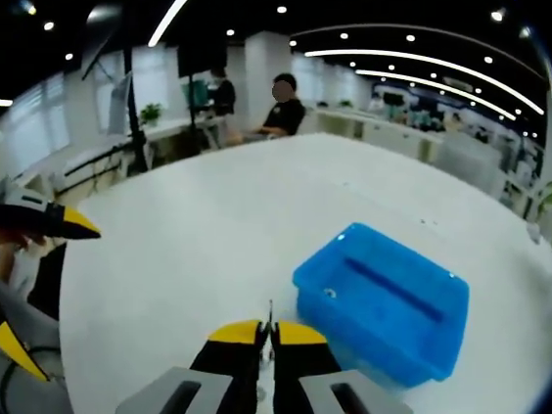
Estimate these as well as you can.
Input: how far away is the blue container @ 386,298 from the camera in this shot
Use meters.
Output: 0.20 m
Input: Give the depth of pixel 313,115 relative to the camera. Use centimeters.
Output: 274 cm
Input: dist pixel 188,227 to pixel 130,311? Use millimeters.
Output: 171 mm
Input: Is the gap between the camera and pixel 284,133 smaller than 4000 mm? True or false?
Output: true
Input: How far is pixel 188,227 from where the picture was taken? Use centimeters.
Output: 32 cm
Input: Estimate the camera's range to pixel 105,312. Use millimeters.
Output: 162 mm
